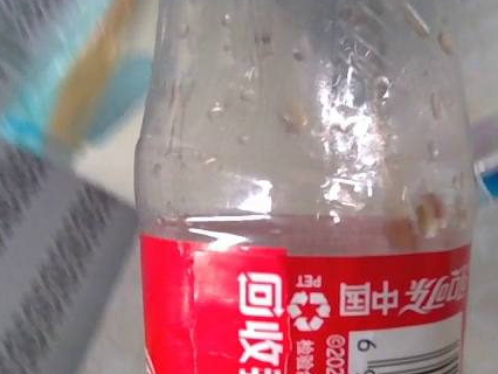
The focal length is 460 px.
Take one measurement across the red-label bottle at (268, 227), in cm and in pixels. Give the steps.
True size: about 4.7 cm
Opposite edges: (140, 227), (471, 227)
Apparent size = 471 - 140 = 331 px
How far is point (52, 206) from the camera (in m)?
0.791
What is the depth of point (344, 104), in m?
0.061
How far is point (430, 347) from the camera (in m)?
0.060
